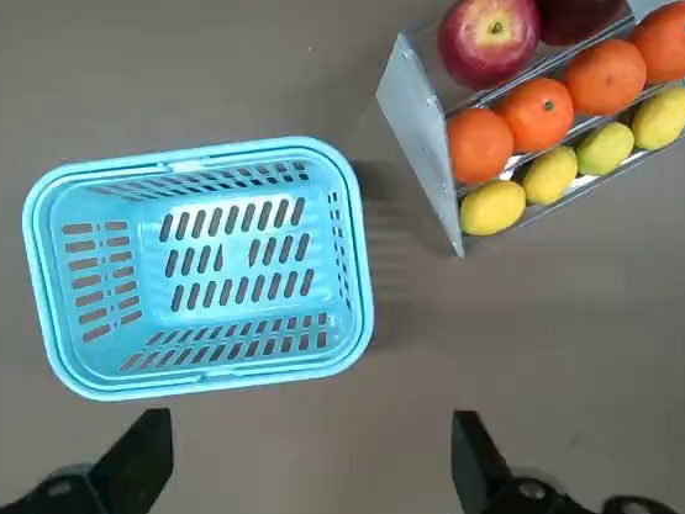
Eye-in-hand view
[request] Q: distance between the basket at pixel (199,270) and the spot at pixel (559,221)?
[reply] 483 mm.
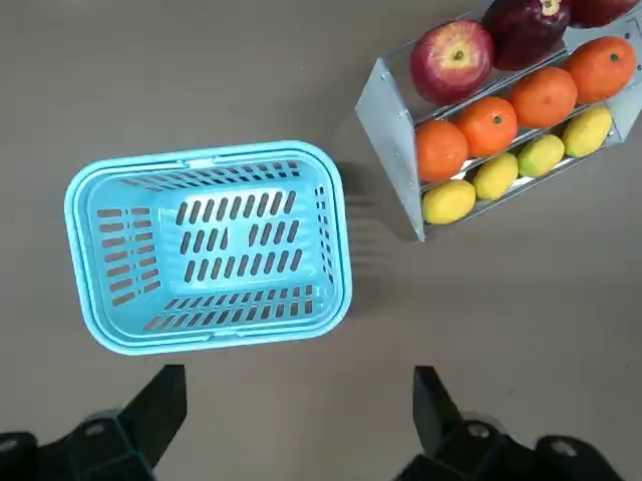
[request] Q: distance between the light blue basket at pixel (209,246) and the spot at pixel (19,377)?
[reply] 392 mm.
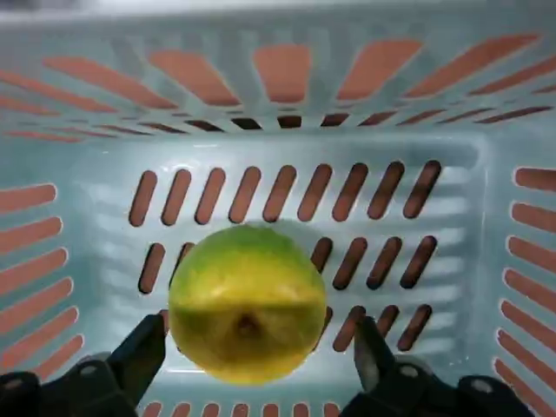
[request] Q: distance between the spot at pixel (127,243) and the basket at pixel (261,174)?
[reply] 100 mm.
